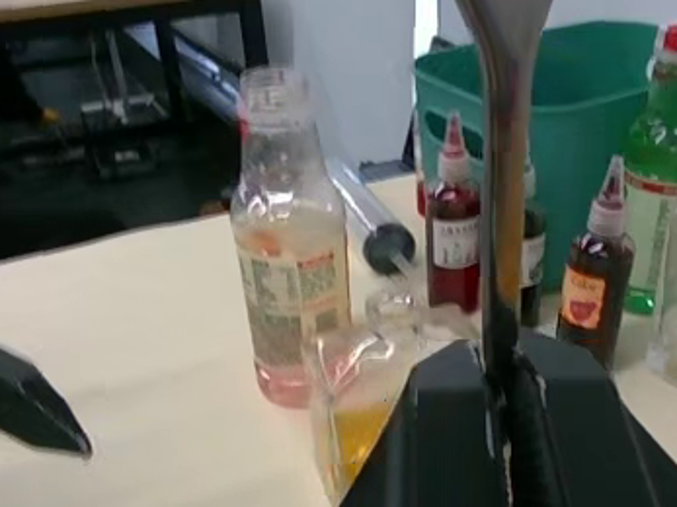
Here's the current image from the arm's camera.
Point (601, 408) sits 72 mm from the camera.
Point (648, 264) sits 513 mm from the camera.
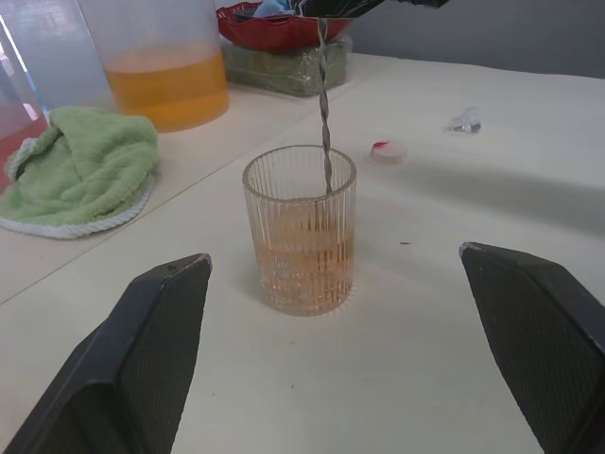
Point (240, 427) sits 195 mm from the camera.
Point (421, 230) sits 313 mm from the camera.
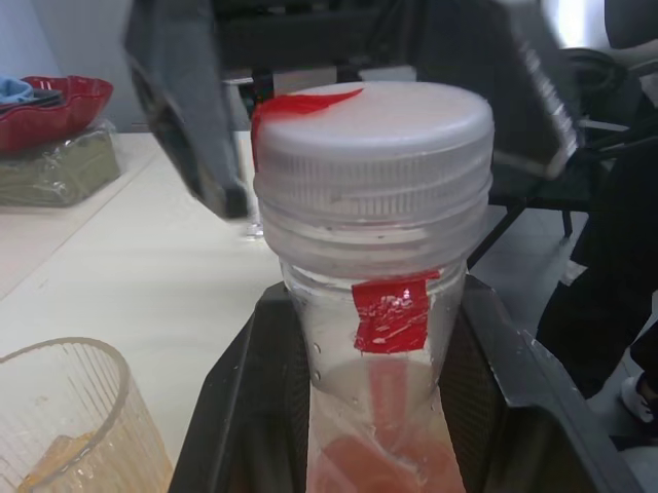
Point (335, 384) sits 75 mm from the camera.
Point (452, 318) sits 69 mm from the camera.
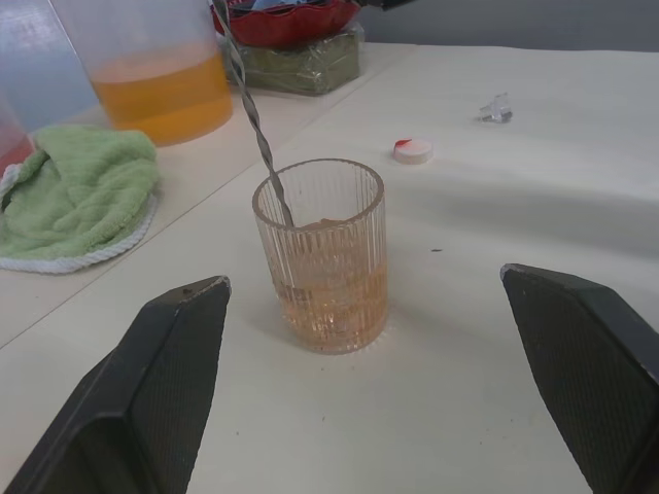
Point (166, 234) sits 358 mm from the camera.
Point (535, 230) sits 302 mm from the camera.
